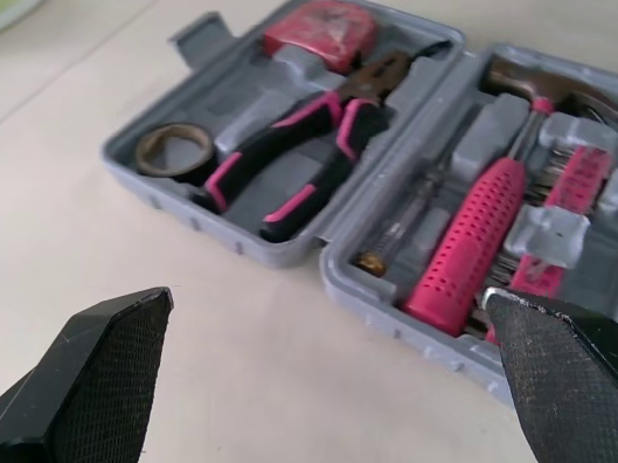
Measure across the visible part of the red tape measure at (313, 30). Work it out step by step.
Real span ≈ 6.1 cm
Edges: (278, 21), (371, 45)
Span in pixels = sqrt((371 - 278)^2 + (45 - 21)^2) = 96 px
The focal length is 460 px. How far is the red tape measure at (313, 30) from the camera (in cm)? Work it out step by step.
Depth = focal length * real span / span in pixels = 460 * 6.1 / 96 = 29.2 cm
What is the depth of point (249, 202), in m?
0.223
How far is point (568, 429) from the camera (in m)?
0.073
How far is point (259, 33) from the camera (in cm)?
28.8
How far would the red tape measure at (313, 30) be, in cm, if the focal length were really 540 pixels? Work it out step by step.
Depth = focal length * real span / span in pixels = 540 * 6.1 / 96 = 34.3 cm
